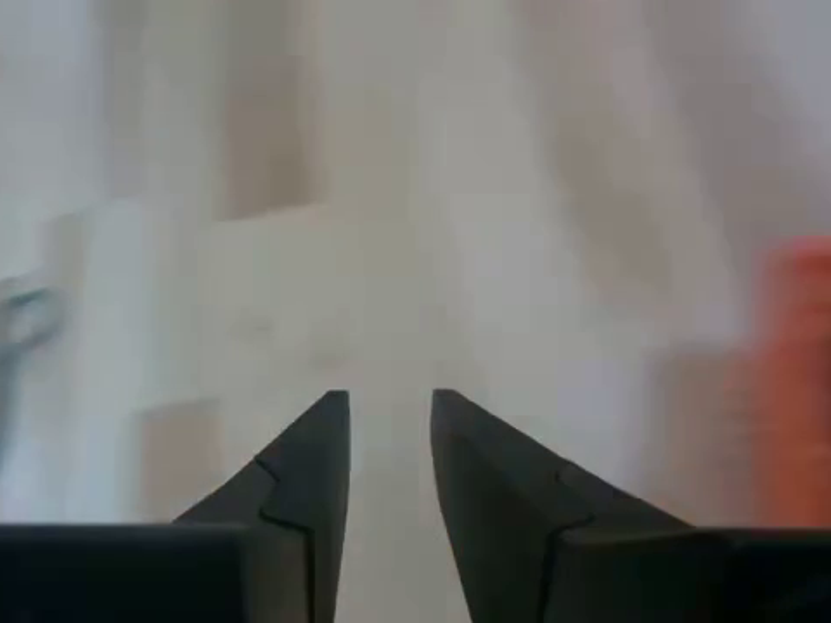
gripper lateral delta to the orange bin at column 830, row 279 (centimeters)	11.1 right
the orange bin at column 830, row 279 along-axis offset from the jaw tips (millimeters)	37
